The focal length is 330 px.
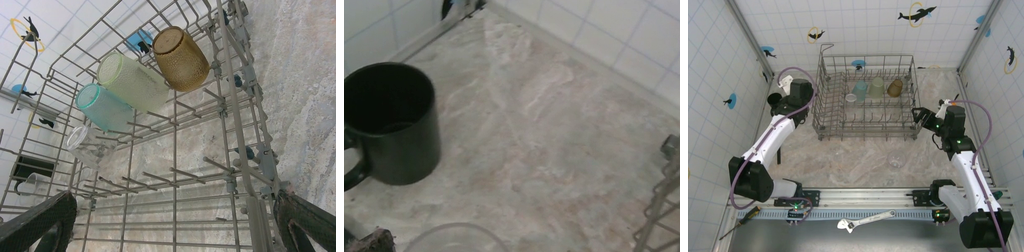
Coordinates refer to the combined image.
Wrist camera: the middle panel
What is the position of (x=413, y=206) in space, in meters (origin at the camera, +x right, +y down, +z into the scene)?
(-0.097, 0.081, 0.340)

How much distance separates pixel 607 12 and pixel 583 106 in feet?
0.462

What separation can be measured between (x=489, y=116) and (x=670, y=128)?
0.819 feet

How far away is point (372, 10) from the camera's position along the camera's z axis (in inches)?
16.81

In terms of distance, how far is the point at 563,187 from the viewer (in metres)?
0.368

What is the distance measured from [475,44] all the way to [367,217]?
0.885 feet

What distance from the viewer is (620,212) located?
35.8cm

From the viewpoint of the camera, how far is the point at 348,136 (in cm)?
28.4

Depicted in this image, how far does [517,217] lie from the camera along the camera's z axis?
34.4 cm

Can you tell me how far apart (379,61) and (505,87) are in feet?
0.618

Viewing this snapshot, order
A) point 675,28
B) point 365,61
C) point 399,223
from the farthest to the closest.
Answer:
1. point 365,61
2. point 675,28
3. point 399,223

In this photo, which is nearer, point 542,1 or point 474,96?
point 474,96

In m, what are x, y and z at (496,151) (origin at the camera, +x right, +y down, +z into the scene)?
(-0.018, 0.029, 0.386)

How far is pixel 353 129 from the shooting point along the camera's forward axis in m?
0.271

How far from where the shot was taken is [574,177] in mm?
377

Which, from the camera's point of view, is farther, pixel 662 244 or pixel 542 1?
pixel 542 1

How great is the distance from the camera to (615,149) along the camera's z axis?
407 millimetres
